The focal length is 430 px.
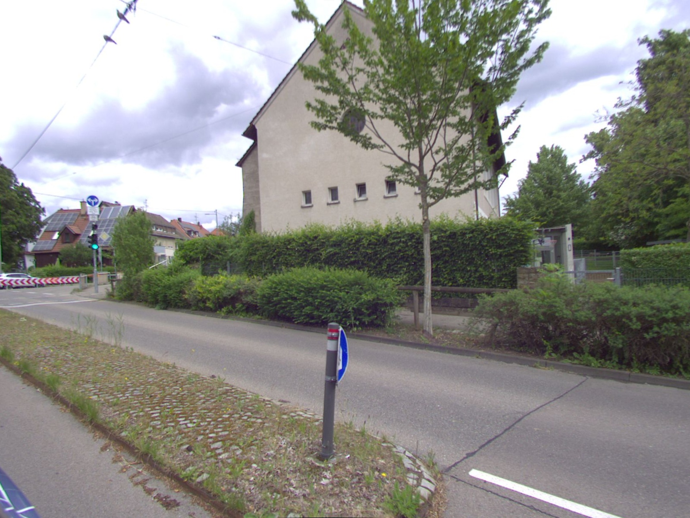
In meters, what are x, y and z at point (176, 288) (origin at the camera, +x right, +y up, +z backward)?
(-5.61, -0.96, -14.16)

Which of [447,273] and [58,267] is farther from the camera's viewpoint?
[58,267]

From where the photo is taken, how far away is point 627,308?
5.69 meters

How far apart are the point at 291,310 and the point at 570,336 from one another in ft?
19.2

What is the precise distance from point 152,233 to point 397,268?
11.2 metres

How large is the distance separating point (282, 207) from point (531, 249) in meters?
16.5

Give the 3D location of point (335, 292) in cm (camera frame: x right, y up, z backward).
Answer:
(-20, -71, -932)

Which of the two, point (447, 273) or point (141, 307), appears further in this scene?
point (141, 307)

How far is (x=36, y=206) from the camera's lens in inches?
2321

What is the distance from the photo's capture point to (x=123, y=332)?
398 inches

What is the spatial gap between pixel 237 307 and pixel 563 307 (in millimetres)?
8345

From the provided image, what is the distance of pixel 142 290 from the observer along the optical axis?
609 inches

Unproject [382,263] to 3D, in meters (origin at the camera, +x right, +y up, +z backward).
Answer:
(1.14, -0.12, -13.13)

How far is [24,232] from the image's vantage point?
184 ft

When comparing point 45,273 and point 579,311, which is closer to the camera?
point 579,311

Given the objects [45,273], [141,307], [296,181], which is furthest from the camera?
[45,273]

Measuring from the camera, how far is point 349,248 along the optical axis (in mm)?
14019

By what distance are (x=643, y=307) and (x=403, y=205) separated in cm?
1675

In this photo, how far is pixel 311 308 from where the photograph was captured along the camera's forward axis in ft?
31.9

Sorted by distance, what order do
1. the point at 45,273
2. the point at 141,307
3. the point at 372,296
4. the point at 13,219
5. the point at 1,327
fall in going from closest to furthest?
the point at 372,296
the point at 1,327
the point at 141,307
the point at 45,273
the point at 13,219

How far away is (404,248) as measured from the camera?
41.4 ft

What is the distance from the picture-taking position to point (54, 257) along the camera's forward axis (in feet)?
166

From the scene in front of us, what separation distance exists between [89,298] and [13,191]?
49615mm
